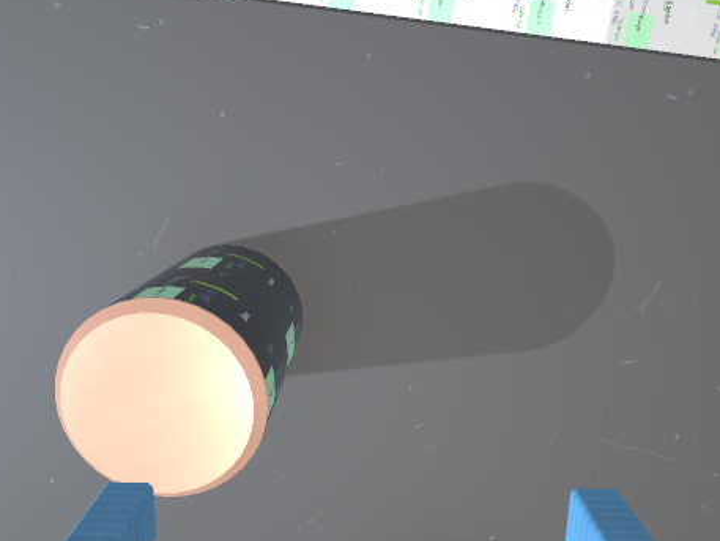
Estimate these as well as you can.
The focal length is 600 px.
Say which is more distant from the camera: the surface at (x=331, y=532) or the can seen at (x=181, y=371).
the surface at (x=331, y=532)
Give the depth of the surface at (x=339, y=453) relative to the camera. Report lengths in cm. Roughly is fine.
approximately 33 cm
how far away is the surface at (x=254, y=70) from the camera in this shot
Report lengths in cm. Roughly is fine.
approximately 28 cm
From the camera's point of view, is the surface at (x=470, y=89) or the surface at (x=200, y=338) farther away?
the surface at (x=470, y=89)
Along the viewing direction, how far away is the surface at (x=244, y=177), in cm? Roughly is fine.
approximately 30 cm
Taking depth into account, what's the distance between the surface at (x=619, y=396) and the can seen at (x=181, y=371), in cm? Roughly is fine.
approximately 23 cm
What's the camera depth reading for the surface at (x=619, y=396), in cm? Roughly is fine.
approximately 31 cm
